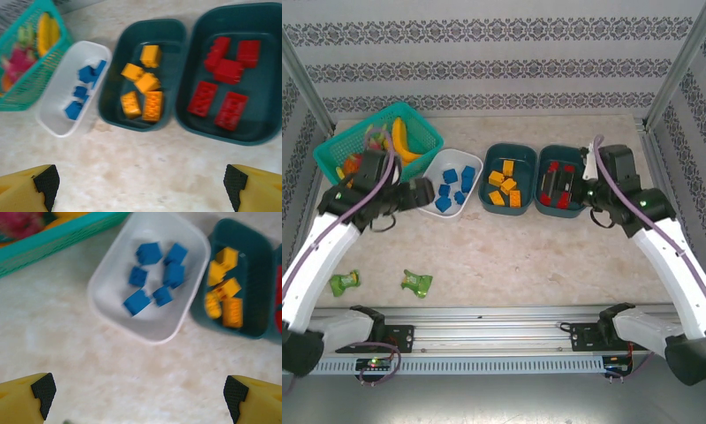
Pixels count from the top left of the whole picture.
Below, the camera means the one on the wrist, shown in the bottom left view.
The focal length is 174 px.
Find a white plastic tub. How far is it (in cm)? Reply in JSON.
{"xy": [150, 229], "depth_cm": 36.1}
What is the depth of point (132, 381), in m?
0.321
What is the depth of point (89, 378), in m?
0.301
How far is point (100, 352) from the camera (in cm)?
31.3
